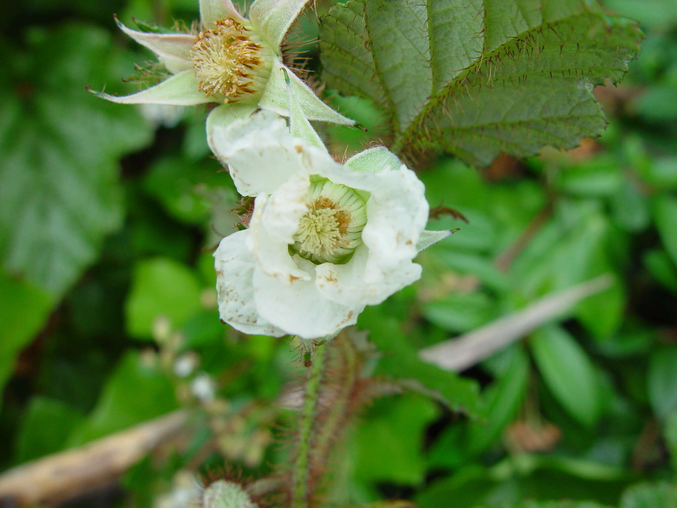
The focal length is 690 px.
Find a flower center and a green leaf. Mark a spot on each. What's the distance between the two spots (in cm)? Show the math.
Flower center: at (330, 223), depth ~ 10.3 cm
Green leaf: at (416, 368), depth ~ 13.7 cm
Gap in the image plane ~ 3.2 cm
Depth gap = 13.7 - 10.3 = 3.4 cm
Distance = sqrt(gap in the image plane**2 + depth gap**2) = sqrt(3.2**2 + 3.4**2) = 4.7 cm
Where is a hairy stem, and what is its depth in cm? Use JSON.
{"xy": [339, 400], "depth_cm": 13.5}
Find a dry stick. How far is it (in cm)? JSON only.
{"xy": [508, 328], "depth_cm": 21.9}
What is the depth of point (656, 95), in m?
0.25
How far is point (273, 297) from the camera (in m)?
0.10
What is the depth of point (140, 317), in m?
0.24
